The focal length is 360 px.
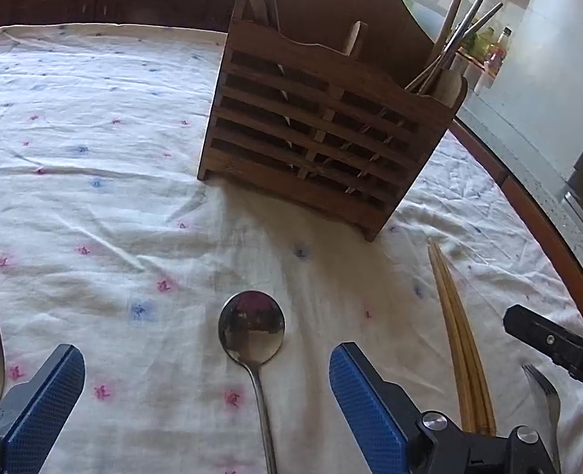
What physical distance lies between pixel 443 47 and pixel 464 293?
0.190 meters

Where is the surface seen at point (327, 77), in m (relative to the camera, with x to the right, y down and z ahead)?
(0.025, -0.092, 0.198)

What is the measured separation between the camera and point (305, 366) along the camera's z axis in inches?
6.92

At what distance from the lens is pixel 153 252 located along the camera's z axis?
0.187 metres

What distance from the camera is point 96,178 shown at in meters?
0.208

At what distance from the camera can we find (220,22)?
1.053 metres

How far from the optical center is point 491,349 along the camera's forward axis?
246mm

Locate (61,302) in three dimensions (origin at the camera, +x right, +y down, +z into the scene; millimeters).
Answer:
(-106, 31, 143)

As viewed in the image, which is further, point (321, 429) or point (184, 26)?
point (184, 26)

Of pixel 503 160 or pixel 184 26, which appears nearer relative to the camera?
pixel 503 160

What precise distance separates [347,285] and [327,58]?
13.7 centimetres

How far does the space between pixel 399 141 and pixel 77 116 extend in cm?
24.5

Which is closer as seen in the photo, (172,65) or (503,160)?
(172,65)

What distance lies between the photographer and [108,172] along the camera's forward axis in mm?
216

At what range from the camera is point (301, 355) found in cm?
17.9

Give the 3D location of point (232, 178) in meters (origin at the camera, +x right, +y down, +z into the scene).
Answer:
(-0.042, -0.042, 0.258)

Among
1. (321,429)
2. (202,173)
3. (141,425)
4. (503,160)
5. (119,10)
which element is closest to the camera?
(141,425)

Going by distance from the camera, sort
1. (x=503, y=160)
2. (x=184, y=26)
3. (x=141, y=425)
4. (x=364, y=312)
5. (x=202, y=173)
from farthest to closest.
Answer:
1. (x=184, y=26)
2. (x=503, y=160)
3. (x=202, y=173)
4. (x=364, y=312)
5. (x=141, y=425)

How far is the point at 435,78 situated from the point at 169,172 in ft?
0.658

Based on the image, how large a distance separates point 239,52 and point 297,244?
0.407 ft

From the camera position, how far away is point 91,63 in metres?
0.324

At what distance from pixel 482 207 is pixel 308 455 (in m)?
0.390

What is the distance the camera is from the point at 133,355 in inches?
5.61
